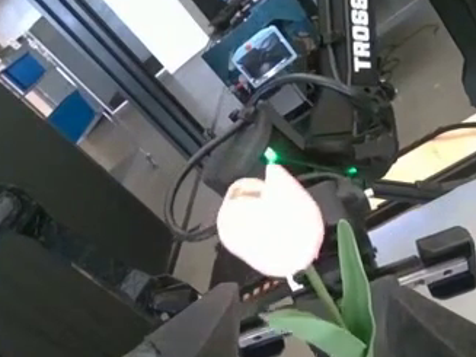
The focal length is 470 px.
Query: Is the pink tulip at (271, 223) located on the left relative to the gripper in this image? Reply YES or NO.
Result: YES.
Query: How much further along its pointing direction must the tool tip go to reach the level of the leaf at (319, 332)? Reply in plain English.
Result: The fingertips would come level with the leaf at (319, 332) after a forward move of 8.7 centimeters.
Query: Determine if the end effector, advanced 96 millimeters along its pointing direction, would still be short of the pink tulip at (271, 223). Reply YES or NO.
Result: NO.
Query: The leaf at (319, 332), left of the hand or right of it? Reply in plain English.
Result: Relative to the end effector, the leaf at (319, 332) falls on the right.
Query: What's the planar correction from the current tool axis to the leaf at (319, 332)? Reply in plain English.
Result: Aligning the claw with the leaf at (319, 332) in gripper coordinates takes 1.1 centimeters right and 6.7 centimeters down.
